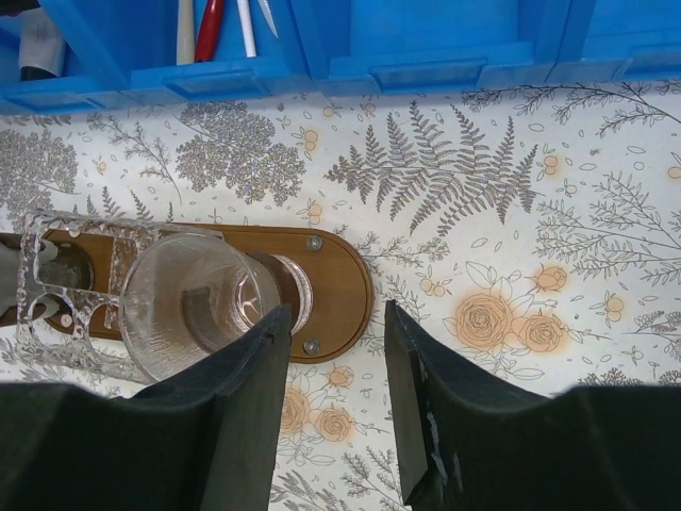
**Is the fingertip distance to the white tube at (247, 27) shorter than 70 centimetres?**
Yes

